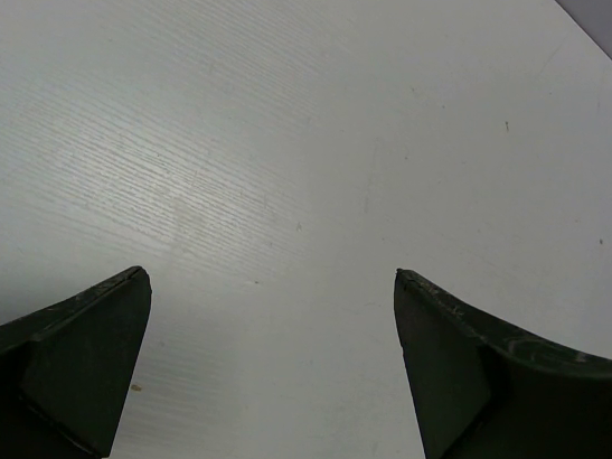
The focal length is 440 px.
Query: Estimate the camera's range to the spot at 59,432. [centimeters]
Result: It's about 8.9 cm away.
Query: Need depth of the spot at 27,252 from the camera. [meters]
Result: Depth: 0.235 m.
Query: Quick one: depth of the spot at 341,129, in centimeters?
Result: Somewhere near 34.3 cm.
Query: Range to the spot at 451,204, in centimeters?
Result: Its depth is about 40.2 cm.
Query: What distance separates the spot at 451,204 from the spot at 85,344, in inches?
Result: My estimate is 14.0 in.
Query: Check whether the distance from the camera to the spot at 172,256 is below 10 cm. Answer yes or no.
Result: No
